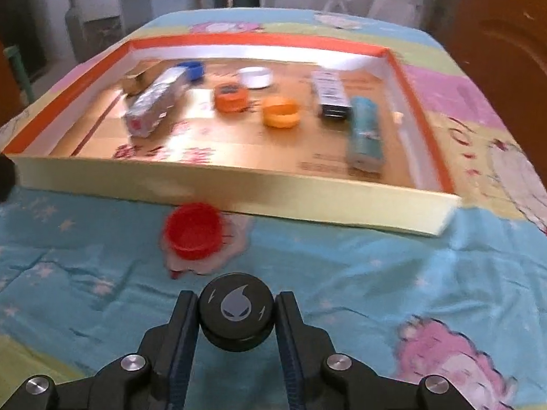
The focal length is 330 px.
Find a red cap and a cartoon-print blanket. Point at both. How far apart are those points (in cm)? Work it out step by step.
Red cap: pixel (193, 225), depth ≈ 17.0 cm
Cartoon-print blanket: pixel (45, 282), depth ≈ 15.7 cm
Difference in the image plane ≈ 9.1 cm
Depth difference = 17.0 - 15.7 = 1.3 cm
Straight-line distance = sqrt(difference in the image plane^2 + depth difference^2) = sqrt(9.1^2 + 1.3^2) = 9.2 cm
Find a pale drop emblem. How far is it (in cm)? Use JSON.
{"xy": [234, 303], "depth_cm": 11.7}
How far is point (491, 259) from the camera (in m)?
0.149
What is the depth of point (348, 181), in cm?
14.8
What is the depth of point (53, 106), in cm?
23.8
